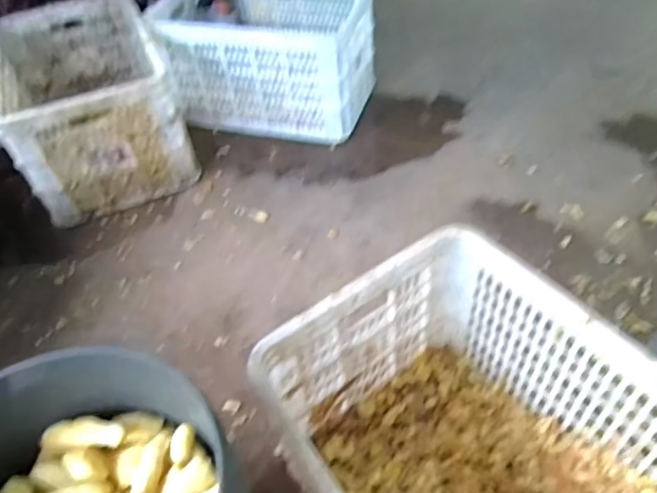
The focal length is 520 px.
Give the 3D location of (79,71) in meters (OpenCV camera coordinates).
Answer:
(-0.709, -0.498, 1.510)

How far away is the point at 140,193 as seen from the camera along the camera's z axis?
4.079ft

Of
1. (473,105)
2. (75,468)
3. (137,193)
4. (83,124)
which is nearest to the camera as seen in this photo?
(75,468)

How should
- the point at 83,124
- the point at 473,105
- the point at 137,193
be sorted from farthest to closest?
1. the point at 473,105
2. the point at 137,193
3. the point at 83,124

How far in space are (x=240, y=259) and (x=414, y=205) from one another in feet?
1.369

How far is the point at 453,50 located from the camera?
1.614m

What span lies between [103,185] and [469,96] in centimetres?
98.7

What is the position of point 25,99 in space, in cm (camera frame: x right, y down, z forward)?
(-77.8, -37.7, 136.8)

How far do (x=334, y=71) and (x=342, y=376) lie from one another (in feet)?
2.569

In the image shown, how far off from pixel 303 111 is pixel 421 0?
101.0 cm

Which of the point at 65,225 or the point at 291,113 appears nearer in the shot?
the point at 65,225

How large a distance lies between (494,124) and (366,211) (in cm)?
45.4

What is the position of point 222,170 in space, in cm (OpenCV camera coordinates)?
(-26.4, -18.9, 131.1)

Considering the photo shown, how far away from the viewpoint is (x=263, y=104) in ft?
4.482

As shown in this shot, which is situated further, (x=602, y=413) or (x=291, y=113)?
(x=291, y=113)

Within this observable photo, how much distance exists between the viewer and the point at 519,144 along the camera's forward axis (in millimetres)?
1235

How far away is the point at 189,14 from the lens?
147.7 centimetres

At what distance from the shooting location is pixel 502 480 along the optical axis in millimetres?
686

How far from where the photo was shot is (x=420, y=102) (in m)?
1.498

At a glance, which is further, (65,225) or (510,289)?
(65,225)

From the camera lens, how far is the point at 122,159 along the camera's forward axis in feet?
3.888

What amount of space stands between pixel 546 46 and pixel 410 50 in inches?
18.11

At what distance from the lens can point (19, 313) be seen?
3.468 ft
